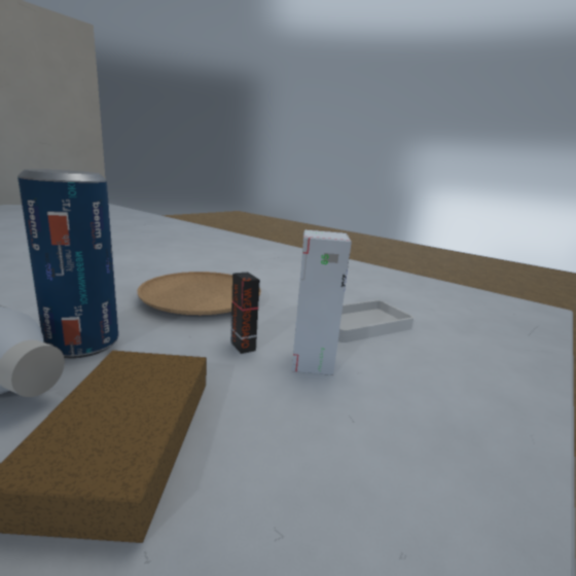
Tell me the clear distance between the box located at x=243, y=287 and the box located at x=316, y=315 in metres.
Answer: Approx. 0.03 m.
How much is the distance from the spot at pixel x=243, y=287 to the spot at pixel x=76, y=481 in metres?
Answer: Approx. 0.16 m.
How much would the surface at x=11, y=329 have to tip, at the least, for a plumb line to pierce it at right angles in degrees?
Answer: Approx. 31°.
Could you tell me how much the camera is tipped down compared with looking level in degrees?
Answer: Approx. 18°.
